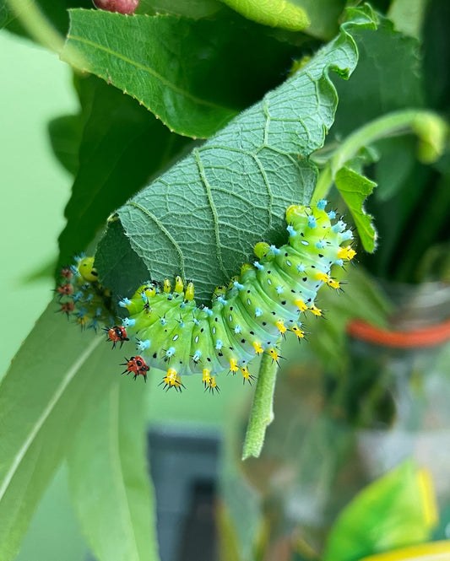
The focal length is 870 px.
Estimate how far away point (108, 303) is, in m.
0.17
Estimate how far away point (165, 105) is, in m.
0.17
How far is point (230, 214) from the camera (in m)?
0.16
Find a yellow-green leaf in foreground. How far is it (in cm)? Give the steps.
Pixel: (355, 202)
Edges: (347, 167), (371, 250)
Size in pixels = sqrt((371 - 347)^2 + (250 - 167)^2) = 86 px
Actual size ≈ 1.7 cm
Distance from the camera = focal length * actual size / size in pixels = 870 * 1.7 / 86 = 17.2 cm
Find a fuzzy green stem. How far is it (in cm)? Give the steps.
Pixel: (380, 131)
Edges: (317, 180), (441, 119)
Size in pixels = sqrt((441 - 317)^2 + (180 - 119)^2) = 138 px
Actual size ≈ 3.3 cm
Distance from the camera = focal length * actual size / size in pixels = 870 * 3.3 / 138 = 20.8 cm
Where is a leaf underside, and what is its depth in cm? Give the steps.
Pixel: (238, 179)
Edges: (127, 293), (375, 22)
Size in pixels = sqrt((375 - 127)^2 + (293 - 22)^2) = 367 px
Actual size ≈ 6.7 cm
Distance from the camera = focal length * actual size / size in pixels = 870 * 6.7 / 367 = 15.9 cm
